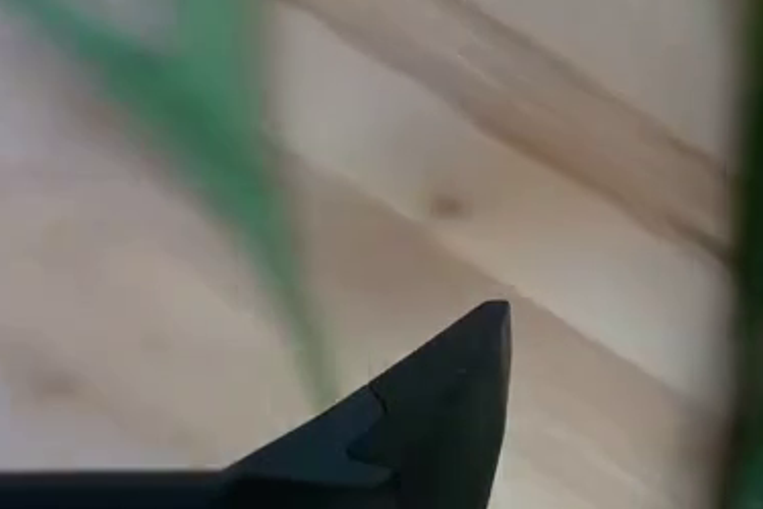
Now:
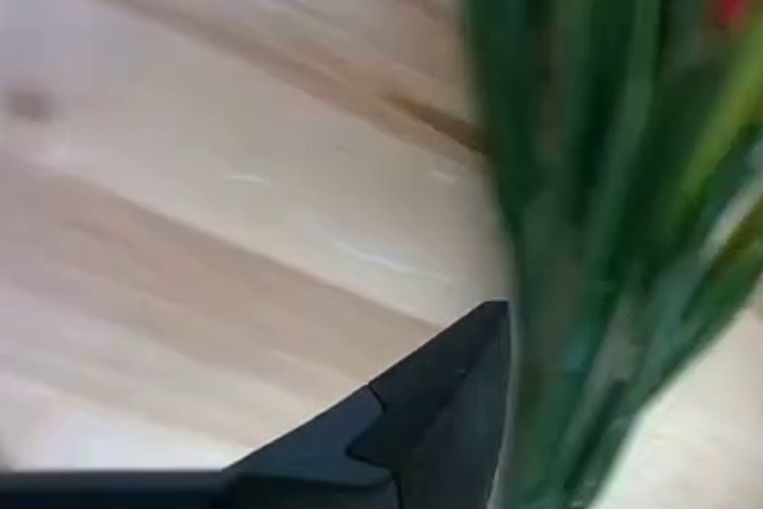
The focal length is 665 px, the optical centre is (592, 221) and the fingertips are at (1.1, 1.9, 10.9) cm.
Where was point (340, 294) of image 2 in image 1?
[622, 362]
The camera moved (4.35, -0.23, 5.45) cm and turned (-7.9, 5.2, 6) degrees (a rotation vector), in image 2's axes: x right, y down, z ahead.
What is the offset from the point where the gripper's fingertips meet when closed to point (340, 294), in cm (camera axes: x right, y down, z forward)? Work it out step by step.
Same point in image 1: (622, 362)
Lens distortion: small
Corrected for the turn = (622, 362) rotated by (7.9, -5.2, -6) degrees = (571, 268)
Parallax in x = 571 - 340 = 231 px
Pixels from centre = 571 - 592 = -21 px
Depth = (focal length * move right - pixels from centre * move ahead) / parallax = (665 * 4.35 - (-21) * 5.45) / 231 = (2892.75 - (-114.45)) / 231 = 3007.2 / 231 = 13.0 cm
Right of the camera = (x - centre x) * depth / focal length = (340 - 592) * 13.0 / 665 = -4.9 cm
Down from the camera = (y - centre y) * depth / focal length = (294 - 221) * 13.0 / 665 = 1.4 cm
From the fingertips = (right, down, depth) - fingertips = (-4.9, 1.4, 13.0) - (1.1, 1.9, 10.9) = (-6.0, -0.5, 2.1) cm
Between the fingers? no
